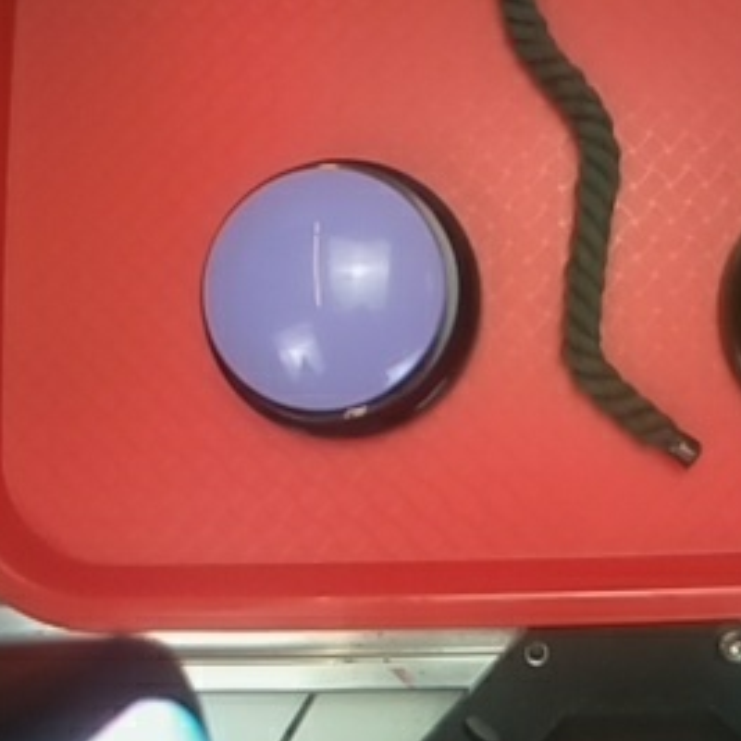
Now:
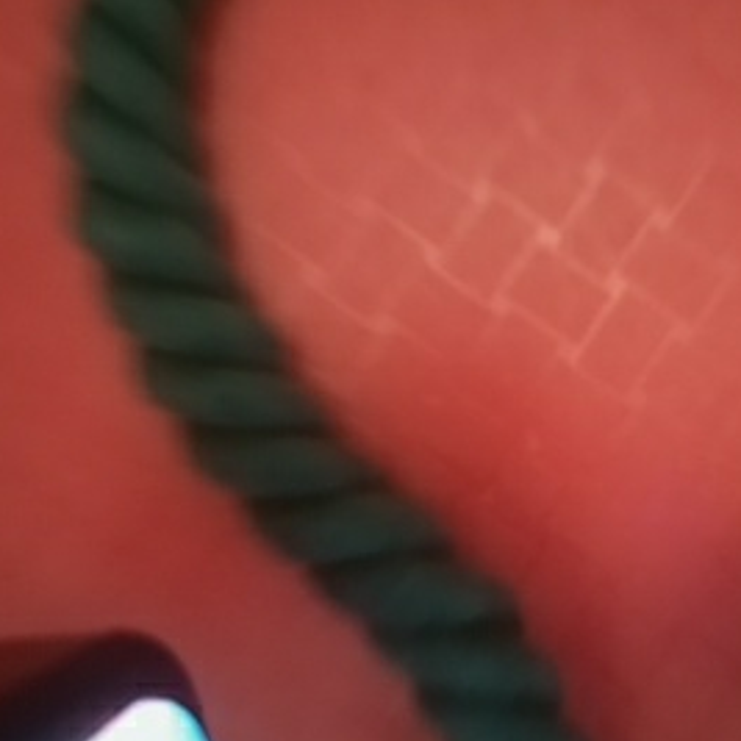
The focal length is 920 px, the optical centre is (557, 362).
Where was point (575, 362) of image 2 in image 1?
[630, 59]
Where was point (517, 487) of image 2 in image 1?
[606, 92]
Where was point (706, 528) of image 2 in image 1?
[663, 114]
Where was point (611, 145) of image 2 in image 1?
out of view
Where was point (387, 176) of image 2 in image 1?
out of view
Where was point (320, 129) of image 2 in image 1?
out of view
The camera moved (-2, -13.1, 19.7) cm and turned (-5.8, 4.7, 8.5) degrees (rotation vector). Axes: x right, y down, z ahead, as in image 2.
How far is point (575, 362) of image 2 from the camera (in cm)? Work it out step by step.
Match in image 1: (630, 59)
Lens distortion: small
With the camera's turn undone = (630, 59) rotated by (5.8, -4.7, -8.5) degrees = (502, -50)
Parallax in y = -50 - 362 = -412 px
Pixels from centre = -50 - 362 = -412 px
Depth = (focal length * move down - pixels from centre * move ahead) / parallax = (920 * (-13.1) - (-412) * 19.7) / (-412) = (-12052 - (-8116.4)) / (-412) = -3935.6 / (-412) = 9.6 cm
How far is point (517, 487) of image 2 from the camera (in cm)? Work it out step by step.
Match in image 1: (606, 92)
Lens distortion: small
With the camera's turn undone = (606, 92) rotated by (5.8, -4.7, -8.5) degrees = (482, -11)
Parallax in y = -11 - 487 = -498 px
Pixels from centre = -11 - 362 = -373 px
Depth = (focal length * move down - pixels from centre * move ahead) / parallax = (920 * (-13.1) - (-373) * 19.7) / (-498) = (-12052 - (-7348.1)) / (-498) = -4703.9 / (-498) = 9.4 cm
